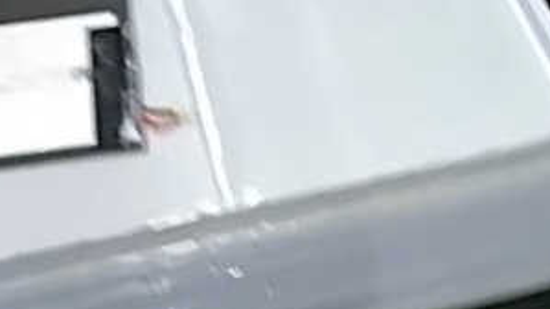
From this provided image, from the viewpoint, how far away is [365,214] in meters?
0.46

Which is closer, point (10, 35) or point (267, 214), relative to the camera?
point (267, 214)

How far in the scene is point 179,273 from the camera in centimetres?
46.1

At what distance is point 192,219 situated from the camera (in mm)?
438

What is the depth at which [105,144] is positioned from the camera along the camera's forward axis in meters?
0.47

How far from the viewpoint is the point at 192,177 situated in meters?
0.45

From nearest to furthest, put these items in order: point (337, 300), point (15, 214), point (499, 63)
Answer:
1. point (15, 214)
2. point (337, 300)
3. point (499, 63)

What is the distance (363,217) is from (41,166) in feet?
0.44

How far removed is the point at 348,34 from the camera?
1.897ft

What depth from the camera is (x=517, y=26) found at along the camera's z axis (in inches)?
22.52

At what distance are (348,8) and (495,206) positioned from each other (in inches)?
5.95

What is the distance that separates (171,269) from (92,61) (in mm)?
104

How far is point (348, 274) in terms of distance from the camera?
0.49 m

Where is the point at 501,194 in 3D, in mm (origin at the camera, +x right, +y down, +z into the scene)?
(93, 16, 468)

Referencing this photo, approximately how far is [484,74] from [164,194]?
0.21 metres

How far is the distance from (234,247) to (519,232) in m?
0.13

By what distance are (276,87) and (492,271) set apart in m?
0.15

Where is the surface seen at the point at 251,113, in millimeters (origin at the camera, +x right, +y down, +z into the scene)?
(-12, -22, 583)

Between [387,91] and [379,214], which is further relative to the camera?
[387,91]

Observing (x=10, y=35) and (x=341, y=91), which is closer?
(x=10, y=35)

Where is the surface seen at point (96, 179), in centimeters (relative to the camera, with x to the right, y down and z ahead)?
(-7.3, 1.0, 45.6)

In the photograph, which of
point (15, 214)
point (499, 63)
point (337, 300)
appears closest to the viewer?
point (15, 214)

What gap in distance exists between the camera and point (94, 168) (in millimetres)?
461
